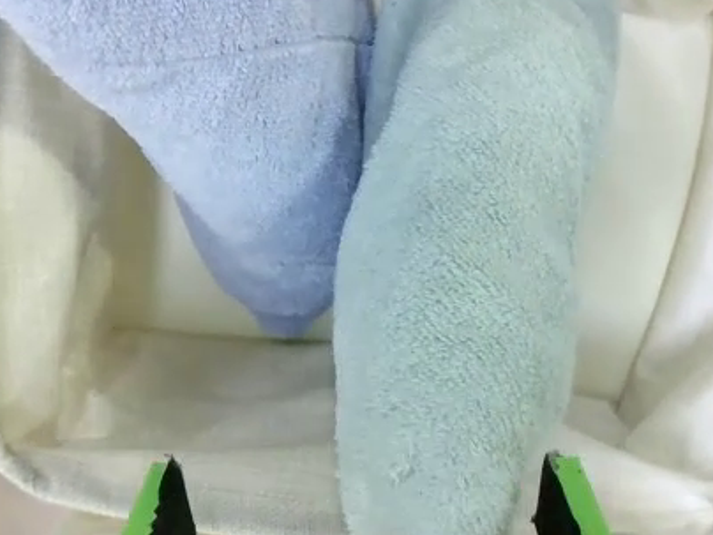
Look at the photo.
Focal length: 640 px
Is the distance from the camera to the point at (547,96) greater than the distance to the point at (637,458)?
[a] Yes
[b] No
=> b
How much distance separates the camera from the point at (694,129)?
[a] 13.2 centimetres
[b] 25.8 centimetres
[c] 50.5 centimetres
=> b
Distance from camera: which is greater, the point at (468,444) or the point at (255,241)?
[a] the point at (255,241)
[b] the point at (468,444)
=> a
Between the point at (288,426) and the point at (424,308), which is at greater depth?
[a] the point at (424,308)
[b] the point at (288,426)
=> b
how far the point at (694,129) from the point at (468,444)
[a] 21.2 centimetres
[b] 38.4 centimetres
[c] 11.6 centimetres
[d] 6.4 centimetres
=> a
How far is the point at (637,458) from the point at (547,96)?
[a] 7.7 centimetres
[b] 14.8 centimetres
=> b
